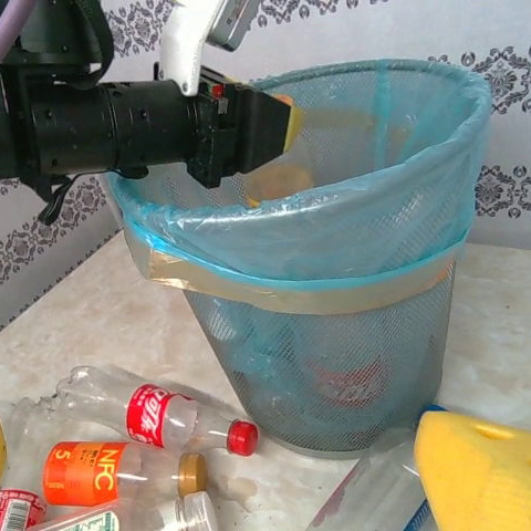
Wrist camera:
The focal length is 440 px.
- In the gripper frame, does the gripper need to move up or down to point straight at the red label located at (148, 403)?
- In gripper coordinates, the vertical direction toward the red label located at (148, 403) is down.
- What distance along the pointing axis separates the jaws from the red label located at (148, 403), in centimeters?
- Around 26.4 cm forward.
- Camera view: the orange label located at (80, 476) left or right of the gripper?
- left
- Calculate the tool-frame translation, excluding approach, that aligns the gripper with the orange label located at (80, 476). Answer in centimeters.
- It's 11.6 cm left and 27.0 cm down in the gripper's frame.
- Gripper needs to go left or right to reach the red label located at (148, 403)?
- That's left.
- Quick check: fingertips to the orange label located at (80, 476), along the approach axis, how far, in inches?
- About 8.1 in, forward only.
